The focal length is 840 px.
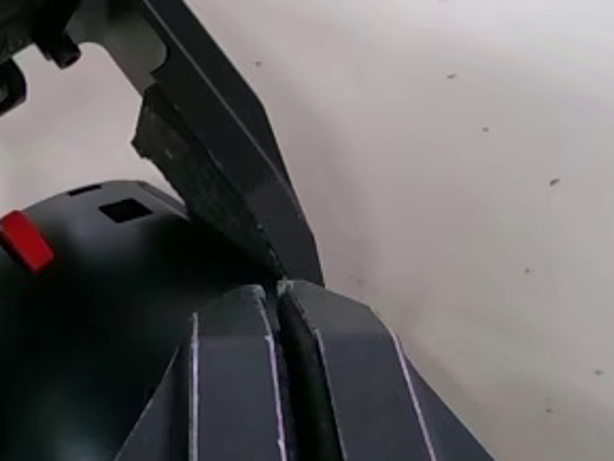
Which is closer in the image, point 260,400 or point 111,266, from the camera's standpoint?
point 260,400

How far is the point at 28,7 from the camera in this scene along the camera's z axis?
0.447 ft

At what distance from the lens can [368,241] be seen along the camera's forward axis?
0.170 m

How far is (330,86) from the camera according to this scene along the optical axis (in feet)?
0.662

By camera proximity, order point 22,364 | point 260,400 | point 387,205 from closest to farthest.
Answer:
1. point 260,400
2. point 22,364
3. point 387,205

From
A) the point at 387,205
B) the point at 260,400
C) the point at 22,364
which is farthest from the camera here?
the point at 387,205

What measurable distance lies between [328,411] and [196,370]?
12mm

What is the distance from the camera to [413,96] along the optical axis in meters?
0.198

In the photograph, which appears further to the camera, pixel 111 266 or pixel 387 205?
pixel 387 205

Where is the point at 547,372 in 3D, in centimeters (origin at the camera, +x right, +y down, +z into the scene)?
(4.1, 2.5, 15.0)

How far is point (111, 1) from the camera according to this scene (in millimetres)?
133

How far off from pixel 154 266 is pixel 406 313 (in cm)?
5.3

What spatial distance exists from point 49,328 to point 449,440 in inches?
2.89

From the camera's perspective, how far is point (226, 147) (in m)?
0.130

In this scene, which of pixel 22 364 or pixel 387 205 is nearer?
pixel 22 364

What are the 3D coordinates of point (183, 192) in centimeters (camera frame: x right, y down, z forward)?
(-2.2, -0.7, 14.3)

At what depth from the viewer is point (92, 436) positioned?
0.111 metres

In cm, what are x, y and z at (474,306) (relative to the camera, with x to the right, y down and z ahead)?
(3.1, 1.4, 15.9)

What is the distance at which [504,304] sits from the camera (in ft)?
0.523

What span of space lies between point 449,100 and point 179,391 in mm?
140

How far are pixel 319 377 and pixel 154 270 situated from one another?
62 millimetres

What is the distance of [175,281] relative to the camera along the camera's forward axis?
12.8 cm
